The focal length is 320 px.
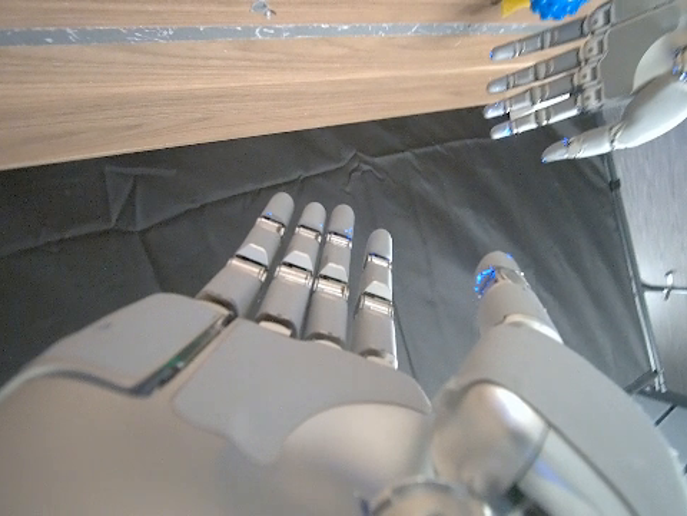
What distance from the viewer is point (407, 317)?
0.662 m

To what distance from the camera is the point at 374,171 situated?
2.095 feet

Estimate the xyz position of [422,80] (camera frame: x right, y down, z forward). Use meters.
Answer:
(0.131, -0.266, 0.524)

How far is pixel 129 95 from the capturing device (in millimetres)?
348

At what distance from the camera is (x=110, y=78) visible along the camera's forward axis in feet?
1.029

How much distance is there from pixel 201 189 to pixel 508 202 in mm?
688

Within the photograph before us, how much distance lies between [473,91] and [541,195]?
0.356 meters

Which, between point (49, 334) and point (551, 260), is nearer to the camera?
point (49, 334)

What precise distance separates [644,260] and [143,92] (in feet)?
7.307

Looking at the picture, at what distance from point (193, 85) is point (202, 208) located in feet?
0.676

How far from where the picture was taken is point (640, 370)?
0.997m

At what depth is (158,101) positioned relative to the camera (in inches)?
14.70

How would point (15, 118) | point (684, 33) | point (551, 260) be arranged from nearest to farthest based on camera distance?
1. point (684, 33)
2. point (15, 118)
3. point (551, 260)

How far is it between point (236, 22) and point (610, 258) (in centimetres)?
114.5

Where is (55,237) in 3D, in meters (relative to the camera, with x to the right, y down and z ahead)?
(-0.404, -0.026, 0.467)

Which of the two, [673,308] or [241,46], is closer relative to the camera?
[241,46]

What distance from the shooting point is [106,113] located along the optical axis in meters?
0.367

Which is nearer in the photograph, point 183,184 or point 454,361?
point 183,184

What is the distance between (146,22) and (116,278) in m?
0.355

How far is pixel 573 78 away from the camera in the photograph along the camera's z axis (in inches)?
12.74

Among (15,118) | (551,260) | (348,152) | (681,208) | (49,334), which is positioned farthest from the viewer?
(681,208)

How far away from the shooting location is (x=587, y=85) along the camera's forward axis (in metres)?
0.316

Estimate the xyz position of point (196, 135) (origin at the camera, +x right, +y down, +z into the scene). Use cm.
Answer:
(-21.6, -16.6, 48.7)
